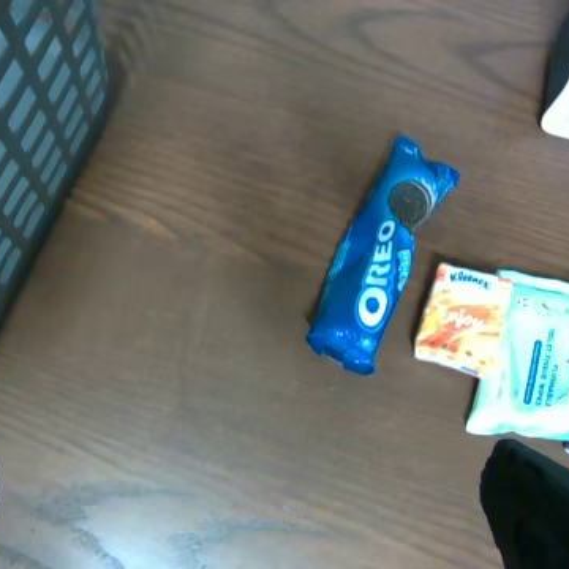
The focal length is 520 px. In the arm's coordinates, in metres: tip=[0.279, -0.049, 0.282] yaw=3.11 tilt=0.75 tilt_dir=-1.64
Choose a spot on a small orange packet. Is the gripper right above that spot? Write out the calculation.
Small orange packet: at (470, 294)
Spot straight below the gripper: (219, 444)
Gap right in the picture ≈ 0.179 m
Gap up in the picture ≈ 0.105 m
Picture right, in the arm's axes = (cos(yaw), sin(yaw)) = (cos(3.11), sin(3.11)) = (-1.000, 0.032)
Picture up, in the arm's axes = (-sin(yaw), cos(yaw)) = (-0.032, -1.000)
Move = gap right × picture right + gap up × picture up = 0.179 × (-1.000, 0.032) + 0.105 × (-0.032, -1.000) = (-0.182, -0.099) m
New position = tip + move = (0.279, -0.049) + (-0.182, -0.099) = (0.097, -0.148) m
Length of the move = √((-0.182)² + (-0.099)²) = 0.207 m
Lined up (within 0.02 m)? 0.207 ≥ 0.02, so no
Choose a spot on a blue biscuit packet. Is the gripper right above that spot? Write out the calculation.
Blue biscuit packet: at (367, 275)
Spot straight below the gripper: (219, 444)
Gap right in the picture ≈ 0.106 m
Gap up in the picture ≈ 0.119 m
Picture right, in the arm's axes = (cos(yaw), sin(yaw)) = (cos(3.11), sin(3.11)) = (-1.000, 0.032)
Picture up, in the arm's axes = (-sin(yaw), cos(yaw)) = (-0.032, -1.000)
Move = gap right × picture right + gap up × picture up = 0.106 × (-1.000, 0.032) + 0.119 × (-0.032, -1.000) = (-0.110, -0.116) m
New position = tip + move = (0.279, -0.049) + (-0.110, -0.116) = (0.169, -0.165) m
Length of the move = √((-0.110)² + (-0.116)²) = 0.160 m
Lined up (within 0.02 m)? 0.160 ≥ 0.02, so no
